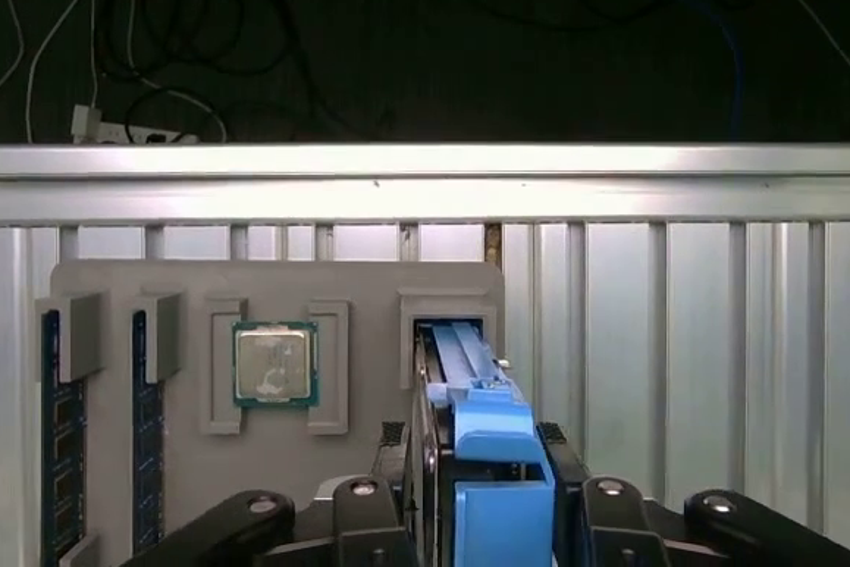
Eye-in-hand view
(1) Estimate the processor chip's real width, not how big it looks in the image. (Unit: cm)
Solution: 3.5 cm
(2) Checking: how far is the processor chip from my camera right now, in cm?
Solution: 25.2 cm
